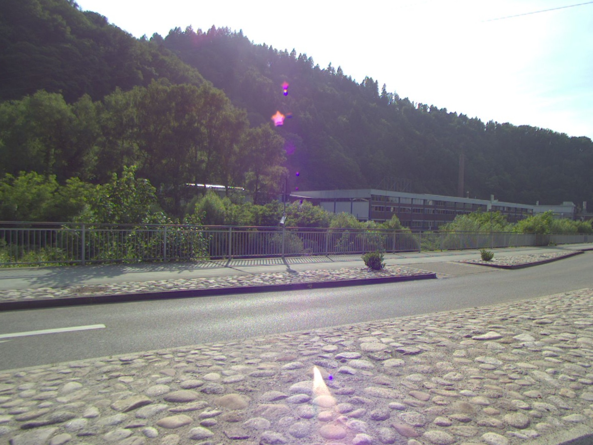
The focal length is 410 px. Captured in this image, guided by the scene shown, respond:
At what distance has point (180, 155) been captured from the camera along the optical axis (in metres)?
75.5

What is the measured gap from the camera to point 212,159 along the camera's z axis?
79267 mm

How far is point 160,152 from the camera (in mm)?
70938

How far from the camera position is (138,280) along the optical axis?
9.13 m

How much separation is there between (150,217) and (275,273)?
19.0 ft

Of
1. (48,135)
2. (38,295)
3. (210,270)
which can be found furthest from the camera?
(48,135)

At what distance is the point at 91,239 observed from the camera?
13.2 m

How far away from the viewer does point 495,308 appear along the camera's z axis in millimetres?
6442

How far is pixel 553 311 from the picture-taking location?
6149 millimetres

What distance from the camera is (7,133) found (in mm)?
61143

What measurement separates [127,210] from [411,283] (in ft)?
32.7

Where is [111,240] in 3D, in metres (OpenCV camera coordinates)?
(-5.69, 0.54, 12.58)

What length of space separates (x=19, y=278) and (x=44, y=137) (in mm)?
64477

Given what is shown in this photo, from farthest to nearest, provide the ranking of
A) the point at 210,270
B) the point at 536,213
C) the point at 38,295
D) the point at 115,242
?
the point at 536,213
the point at 115,242
the point at 210,270
the point at 38,295

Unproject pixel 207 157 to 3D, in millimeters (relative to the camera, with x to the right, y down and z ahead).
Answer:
(-17269, -12067, 79035)

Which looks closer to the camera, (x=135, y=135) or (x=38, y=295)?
(x=38, y=295)

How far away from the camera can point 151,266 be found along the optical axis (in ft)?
37.6

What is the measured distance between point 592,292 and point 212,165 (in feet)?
248

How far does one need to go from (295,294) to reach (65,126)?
66298 millimetres

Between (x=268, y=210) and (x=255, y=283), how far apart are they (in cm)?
4015

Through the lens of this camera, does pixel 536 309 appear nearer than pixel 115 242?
Yes

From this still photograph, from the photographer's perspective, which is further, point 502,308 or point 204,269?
point 204,269

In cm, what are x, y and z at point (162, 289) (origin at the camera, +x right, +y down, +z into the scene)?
(-286, 137, 870)
